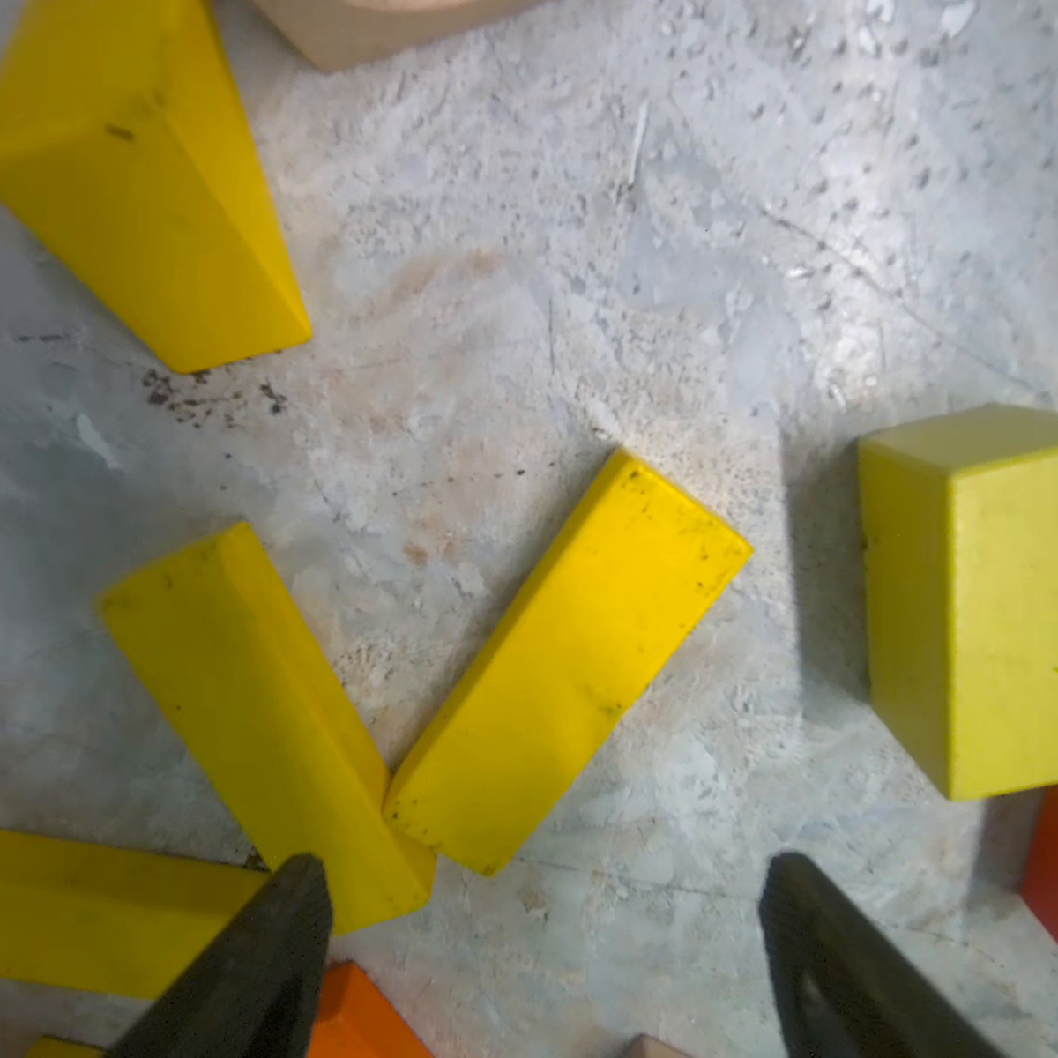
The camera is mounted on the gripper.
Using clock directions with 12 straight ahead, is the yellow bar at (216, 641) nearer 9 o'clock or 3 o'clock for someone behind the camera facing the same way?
9 o'clock
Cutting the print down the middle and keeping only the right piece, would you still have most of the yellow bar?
no
